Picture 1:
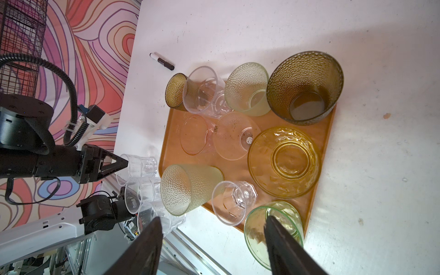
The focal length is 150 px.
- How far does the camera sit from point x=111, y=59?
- 66.5 cm, roughly.
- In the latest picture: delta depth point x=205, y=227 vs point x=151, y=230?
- Looks like 27.3 cm.
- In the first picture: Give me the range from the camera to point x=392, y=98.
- Close to 20.1 cm.
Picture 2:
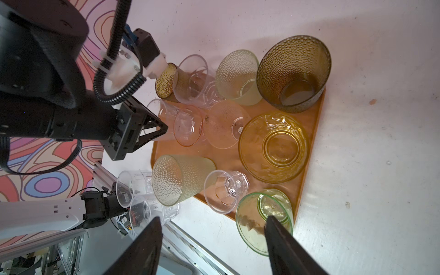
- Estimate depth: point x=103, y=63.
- Maybe 16.6 cm.
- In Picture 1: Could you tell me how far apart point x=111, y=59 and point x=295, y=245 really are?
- ~83.7 cm
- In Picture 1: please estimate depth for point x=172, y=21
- Close to 51.1 cm.
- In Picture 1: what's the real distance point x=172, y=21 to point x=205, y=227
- It's about 58.7 cm.
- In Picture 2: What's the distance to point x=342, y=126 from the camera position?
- About 22.3 cm.
